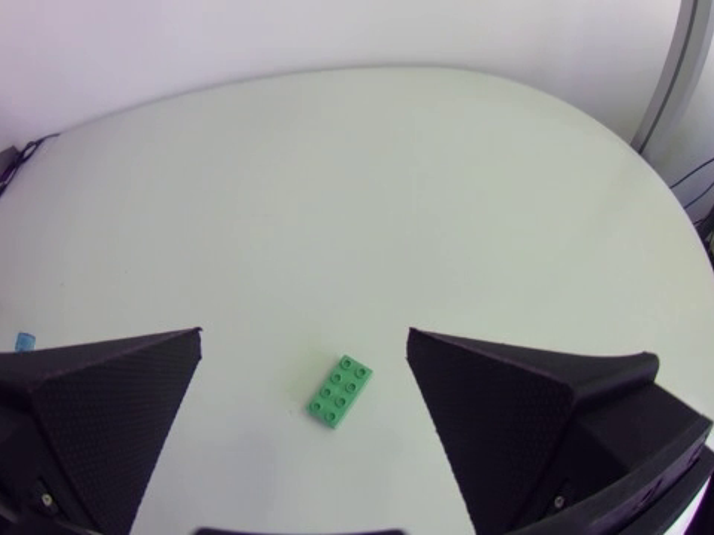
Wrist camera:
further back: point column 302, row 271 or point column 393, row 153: point column 393, row 153
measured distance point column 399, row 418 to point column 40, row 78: 106 centimeters
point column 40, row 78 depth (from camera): 47 centimeters
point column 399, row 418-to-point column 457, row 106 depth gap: 21 centimeters
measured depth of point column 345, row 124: 50 centimeters
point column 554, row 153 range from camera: 45 centimeters
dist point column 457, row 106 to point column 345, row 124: 19 centimeters
